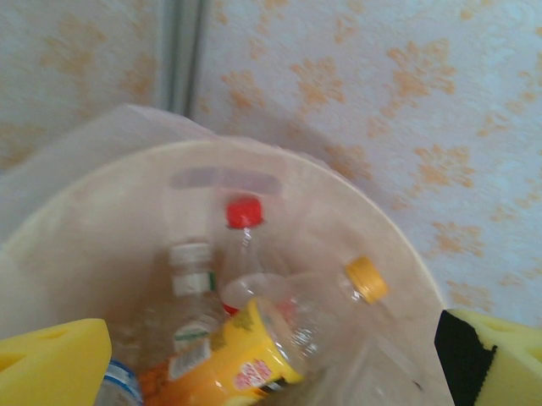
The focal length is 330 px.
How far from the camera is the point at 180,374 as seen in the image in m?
0.223

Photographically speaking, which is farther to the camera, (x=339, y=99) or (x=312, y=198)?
(x=339, y=99)

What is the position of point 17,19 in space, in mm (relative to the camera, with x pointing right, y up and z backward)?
(-160, 119, -212)

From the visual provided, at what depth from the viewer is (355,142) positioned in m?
0.343

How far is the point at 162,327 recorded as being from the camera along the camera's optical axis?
0.296m

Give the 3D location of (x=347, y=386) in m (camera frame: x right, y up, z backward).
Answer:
(0.055, -0.125, -0.225)

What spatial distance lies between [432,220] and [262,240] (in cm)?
19.3

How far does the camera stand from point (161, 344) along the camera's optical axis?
0.924 ft

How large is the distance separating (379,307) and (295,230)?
0.304ft

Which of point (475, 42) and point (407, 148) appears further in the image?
point (407, 148)

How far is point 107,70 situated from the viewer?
0.305 metres

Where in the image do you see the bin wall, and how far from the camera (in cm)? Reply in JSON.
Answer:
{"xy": [93, 245], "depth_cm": 22.5}

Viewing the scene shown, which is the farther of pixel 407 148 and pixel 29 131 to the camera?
pixel 407 148

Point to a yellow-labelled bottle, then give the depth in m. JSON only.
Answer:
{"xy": [241, 359], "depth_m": 0.213}

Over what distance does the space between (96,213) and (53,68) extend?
135mm

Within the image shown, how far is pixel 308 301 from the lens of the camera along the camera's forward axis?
9.25 inches

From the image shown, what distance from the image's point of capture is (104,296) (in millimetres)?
269

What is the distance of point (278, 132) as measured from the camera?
38.9 cm
